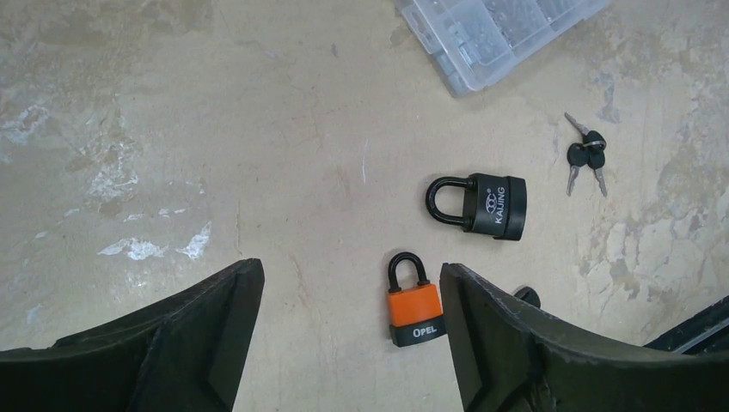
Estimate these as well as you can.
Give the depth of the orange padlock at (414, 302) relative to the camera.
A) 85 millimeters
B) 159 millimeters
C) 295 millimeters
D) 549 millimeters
C) 295 millimeters

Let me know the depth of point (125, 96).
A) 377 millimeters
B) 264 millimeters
B) 264 millimeters

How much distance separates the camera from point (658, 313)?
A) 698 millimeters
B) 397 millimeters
B) 397 millimeters

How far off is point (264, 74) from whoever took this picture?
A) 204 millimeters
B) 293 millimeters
B) 293 millimeters

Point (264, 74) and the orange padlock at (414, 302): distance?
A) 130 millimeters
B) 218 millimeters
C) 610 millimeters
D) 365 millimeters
B) 218 millimeters

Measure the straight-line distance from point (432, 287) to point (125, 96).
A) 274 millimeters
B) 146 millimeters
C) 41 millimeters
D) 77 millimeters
A) 274 millimeters

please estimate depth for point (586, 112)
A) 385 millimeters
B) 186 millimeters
A) 385 millimeters

